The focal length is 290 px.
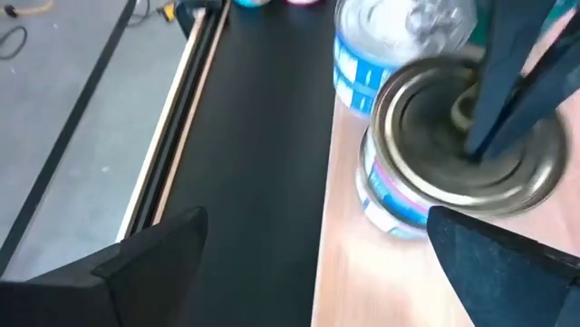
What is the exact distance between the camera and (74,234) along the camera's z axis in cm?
124.8

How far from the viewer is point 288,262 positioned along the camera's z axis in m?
0.334

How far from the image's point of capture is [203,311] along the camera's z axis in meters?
0.325

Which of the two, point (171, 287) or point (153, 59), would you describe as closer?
point (171, 287)

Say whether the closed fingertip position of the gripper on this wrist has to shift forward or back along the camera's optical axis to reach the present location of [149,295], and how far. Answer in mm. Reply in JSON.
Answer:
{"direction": "back", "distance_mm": 39}

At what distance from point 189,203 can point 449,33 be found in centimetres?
32.4

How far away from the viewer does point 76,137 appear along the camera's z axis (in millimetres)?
1418

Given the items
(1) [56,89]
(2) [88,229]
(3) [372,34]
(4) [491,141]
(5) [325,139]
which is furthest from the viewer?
(1) [56,89]

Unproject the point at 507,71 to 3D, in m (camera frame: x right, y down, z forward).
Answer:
(0.089, -0.039, 0.120)

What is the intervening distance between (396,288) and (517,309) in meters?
0.129

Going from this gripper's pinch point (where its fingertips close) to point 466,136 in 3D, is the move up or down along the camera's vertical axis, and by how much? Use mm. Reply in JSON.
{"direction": "up", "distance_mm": 33}

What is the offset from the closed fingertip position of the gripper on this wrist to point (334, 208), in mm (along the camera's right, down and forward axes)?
(20, 11, 102)

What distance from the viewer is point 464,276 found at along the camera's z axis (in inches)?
3.44

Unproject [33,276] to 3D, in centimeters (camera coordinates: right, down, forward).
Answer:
(-107.7, 45.7, 120.6)

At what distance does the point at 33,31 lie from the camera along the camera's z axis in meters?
1.694

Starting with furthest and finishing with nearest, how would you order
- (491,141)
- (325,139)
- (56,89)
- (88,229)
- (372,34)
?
(56,89)
(88,229)
(325,139)
(372,34)
(491,141)

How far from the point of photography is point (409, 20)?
0.611ft

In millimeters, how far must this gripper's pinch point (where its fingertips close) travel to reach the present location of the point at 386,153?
49

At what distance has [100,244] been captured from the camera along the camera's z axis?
4.002 feet

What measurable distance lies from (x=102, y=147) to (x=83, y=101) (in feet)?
1.030

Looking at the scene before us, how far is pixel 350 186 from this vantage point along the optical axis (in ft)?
0.707

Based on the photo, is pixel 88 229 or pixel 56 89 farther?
pixel 56 89

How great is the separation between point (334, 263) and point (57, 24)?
2240 millimetres

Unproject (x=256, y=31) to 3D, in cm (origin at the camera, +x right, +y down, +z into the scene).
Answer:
(-5.6, -21.3, 46.2)

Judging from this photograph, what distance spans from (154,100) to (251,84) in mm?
1210
